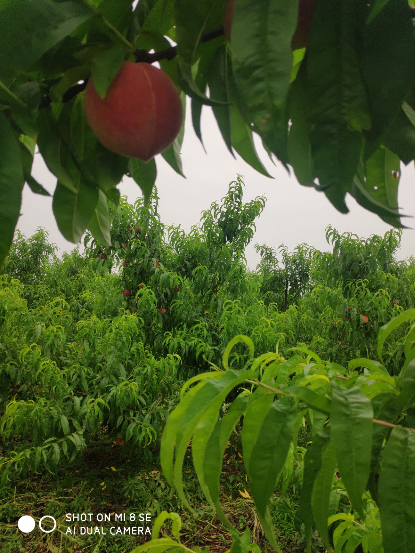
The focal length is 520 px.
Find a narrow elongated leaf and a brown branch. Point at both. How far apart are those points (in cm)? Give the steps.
Narrow elongated leaf: at (192, 418), depth ≈ 46.2 cm
Brown branch: at (138, 59), depth ≈ 36.6 cm
Gap in the image plane ≈ 28.2 cm
Depth gap = 46.2 − 36.6 = 9.6 cm
Straight-line distance = √(gap in the image plane² + depth gap²) = √(28.2² + 9.6²) = 29.8 cm
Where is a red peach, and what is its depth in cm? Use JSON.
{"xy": [135, 111], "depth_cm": 33.7}
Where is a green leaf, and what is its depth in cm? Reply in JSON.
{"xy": [267, 451], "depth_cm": 43.4}
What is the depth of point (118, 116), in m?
0.338
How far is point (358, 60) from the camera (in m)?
0.324
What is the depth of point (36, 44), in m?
0.308
